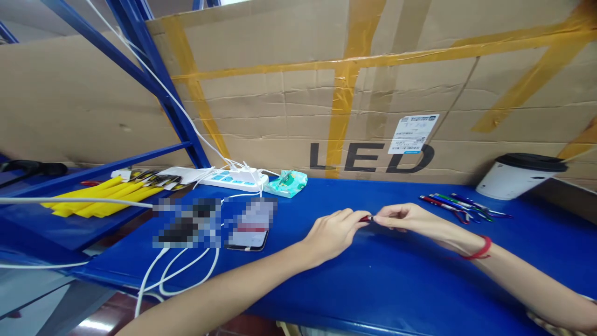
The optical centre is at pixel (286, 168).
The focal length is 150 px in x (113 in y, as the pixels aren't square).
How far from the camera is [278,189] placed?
413mm

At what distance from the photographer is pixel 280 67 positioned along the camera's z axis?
335mm

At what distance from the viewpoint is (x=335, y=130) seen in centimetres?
40.2

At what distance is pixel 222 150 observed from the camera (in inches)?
19.83

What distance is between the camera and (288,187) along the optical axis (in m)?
0.429

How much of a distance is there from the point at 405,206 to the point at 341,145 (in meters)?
0.255

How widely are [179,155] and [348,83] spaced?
25.69 inches

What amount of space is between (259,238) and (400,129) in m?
0.463

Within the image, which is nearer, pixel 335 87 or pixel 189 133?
pixel 335 87

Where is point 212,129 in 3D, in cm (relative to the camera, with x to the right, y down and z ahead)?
(-23.1, -16.1, 45.9)

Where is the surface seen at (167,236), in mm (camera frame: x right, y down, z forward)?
(-242, 183, 297)

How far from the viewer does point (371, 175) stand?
18.61 inches

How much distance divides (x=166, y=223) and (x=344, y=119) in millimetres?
507

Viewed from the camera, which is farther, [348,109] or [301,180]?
[301,180]

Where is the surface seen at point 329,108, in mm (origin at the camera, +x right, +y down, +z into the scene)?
(106, -199, 367)

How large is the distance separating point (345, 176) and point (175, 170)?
619 mm

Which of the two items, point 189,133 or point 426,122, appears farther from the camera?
point 189,133

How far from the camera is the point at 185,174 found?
0.516m

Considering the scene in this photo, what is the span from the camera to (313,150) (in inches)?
17.97

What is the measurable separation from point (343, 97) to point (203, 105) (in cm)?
37.5

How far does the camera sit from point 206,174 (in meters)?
0.490
